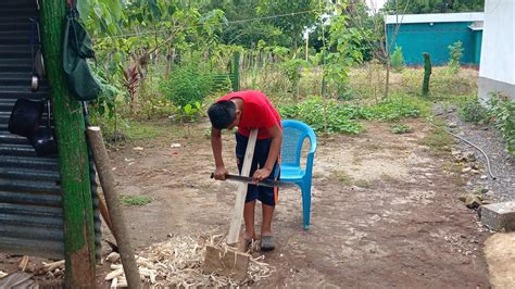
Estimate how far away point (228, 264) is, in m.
3.39
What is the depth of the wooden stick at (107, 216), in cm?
344.7
